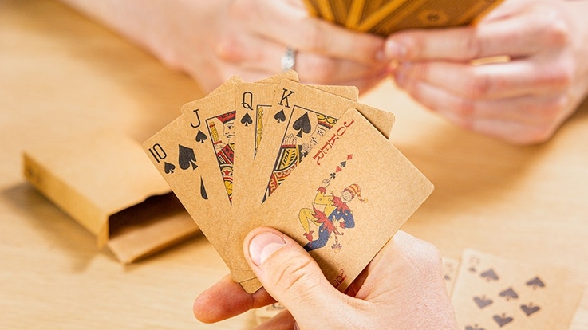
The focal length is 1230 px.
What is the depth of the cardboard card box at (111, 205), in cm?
73.7
